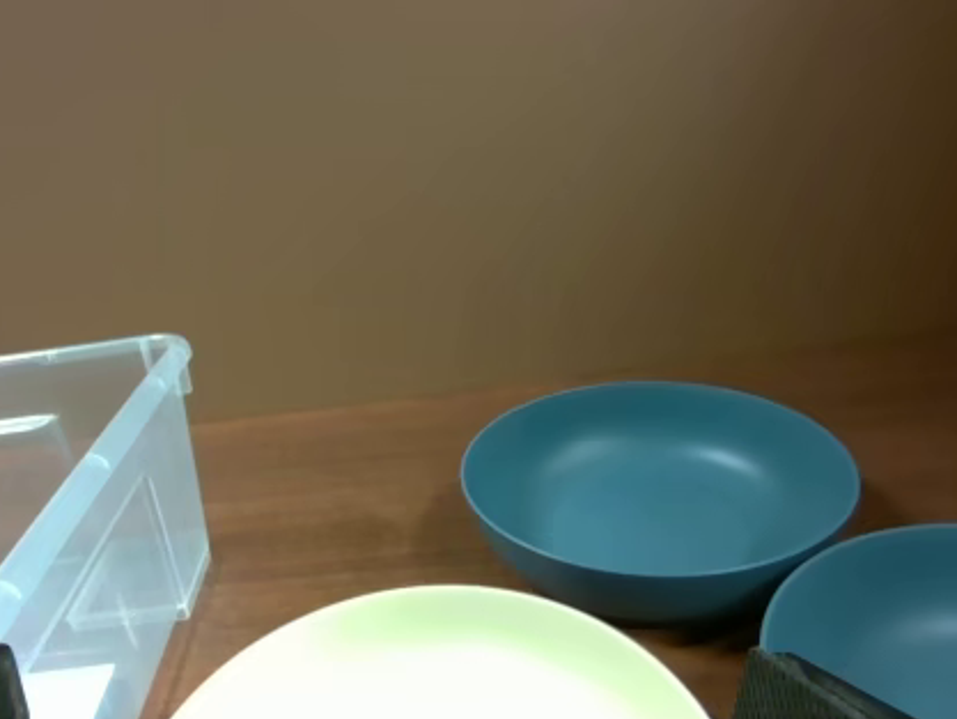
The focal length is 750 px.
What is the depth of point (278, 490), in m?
0.524
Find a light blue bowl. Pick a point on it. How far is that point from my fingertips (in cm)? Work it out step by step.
Where the fingertips would meet: pixel (398, 685), depth ~ 9.5 cm
Light blue bowl: pixel (659, 492), depth ~ 44.6 cm
Forward = object depth - fingertip depth = 44.6 - 9.5 = 35.1 cm
Right of the fingertips ~ 15.6 cm
Down from the fingertips ~ 1.4 cm
Distance = sqrt(forward**2 + right**2 + down**2) = sqrt(35.1**2 + 15.6**2 + 1.4**2) = 38.4 cm
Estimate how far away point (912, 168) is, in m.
0.561
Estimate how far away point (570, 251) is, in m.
0.585
